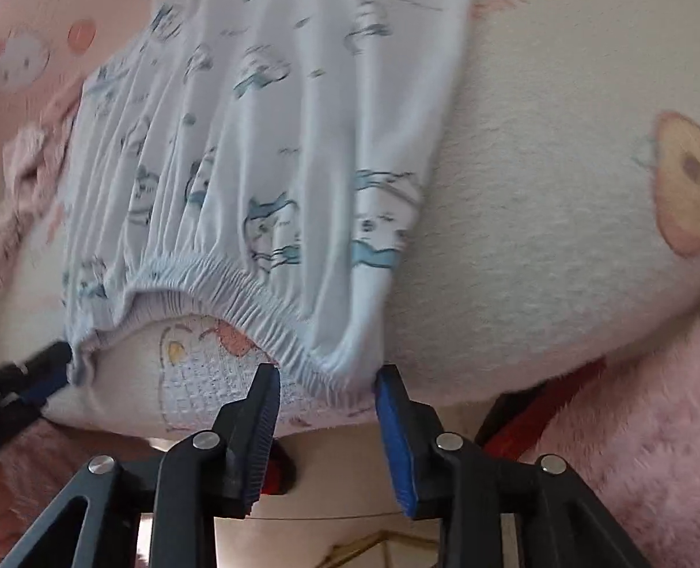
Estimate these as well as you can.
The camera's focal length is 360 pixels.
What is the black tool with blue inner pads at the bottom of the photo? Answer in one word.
Gripper
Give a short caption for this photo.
Gripper reaching for patterned clothing
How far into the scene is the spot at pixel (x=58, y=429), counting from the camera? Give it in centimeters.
23.5
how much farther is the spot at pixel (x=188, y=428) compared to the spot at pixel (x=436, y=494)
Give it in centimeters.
12.0
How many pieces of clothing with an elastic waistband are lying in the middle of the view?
There is one.
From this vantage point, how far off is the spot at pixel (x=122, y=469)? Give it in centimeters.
6.2
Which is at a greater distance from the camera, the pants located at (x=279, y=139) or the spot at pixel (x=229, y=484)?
pants located at (x=279, y=139)
